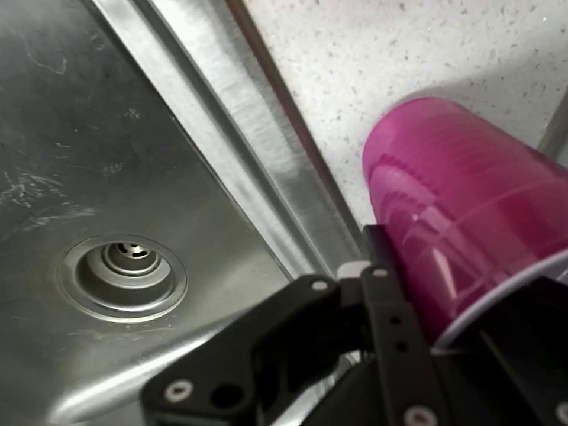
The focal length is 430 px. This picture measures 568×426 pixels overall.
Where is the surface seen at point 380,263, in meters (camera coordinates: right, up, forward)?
(0.029, -0.015, 0.130)

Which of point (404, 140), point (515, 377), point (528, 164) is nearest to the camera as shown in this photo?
point (515, 377)

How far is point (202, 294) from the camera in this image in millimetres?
445

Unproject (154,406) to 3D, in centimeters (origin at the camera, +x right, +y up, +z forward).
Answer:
(-2.4, -3.6, 8.2)

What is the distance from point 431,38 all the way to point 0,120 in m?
0.294

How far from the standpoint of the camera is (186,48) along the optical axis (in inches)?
6.90

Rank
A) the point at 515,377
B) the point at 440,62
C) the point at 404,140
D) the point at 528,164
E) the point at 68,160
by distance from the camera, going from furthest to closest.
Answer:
the point at 68,160 > the point at 440,62 > the point at 404,140 > the point at 528,164 > the point at 515,377

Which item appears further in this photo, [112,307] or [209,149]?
[112,307]

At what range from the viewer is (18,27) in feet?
0.921

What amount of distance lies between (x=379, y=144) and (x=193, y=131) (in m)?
0.086

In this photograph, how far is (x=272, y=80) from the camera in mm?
190

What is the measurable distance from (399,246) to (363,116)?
0.288 ft

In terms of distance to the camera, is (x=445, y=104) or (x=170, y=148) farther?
(x=170, y=148)

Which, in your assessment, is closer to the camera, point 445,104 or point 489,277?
point 489,277

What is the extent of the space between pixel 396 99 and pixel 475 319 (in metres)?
0.131

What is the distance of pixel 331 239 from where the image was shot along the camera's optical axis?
0.808ft

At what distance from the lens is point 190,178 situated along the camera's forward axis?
365mm

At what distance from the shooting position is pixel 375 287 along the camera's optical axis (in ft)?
0.374

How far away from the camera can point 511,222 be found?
4.15 inches

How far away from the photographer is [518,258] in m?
0.098

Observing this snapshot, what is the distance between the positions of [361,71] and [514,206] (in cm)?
10.7

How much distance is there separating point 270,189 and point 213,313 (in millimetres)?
265

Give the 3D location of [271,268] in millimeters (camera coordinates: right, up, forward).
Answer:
(-12, -54, 418)
